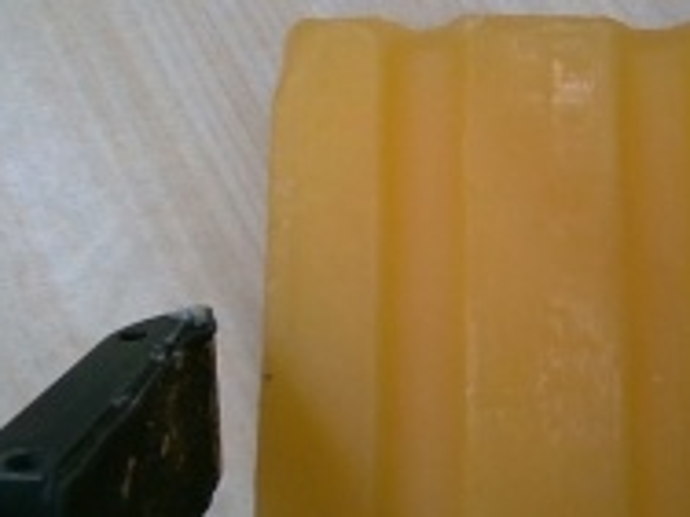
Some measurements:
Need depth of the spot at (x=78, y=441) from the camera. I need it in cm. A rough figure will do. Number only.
7
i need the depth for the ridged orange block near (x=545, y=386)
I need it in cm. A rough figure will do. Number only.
10
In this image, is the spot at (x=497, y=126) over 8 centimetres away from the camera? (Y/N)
Y
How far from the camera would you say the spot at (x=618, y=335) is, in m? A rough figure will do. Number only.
0.10
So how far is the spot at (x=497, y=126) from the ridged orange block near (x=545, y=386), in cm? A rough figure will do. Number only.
3
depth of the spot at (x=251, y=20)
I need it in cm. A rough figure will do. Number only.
14
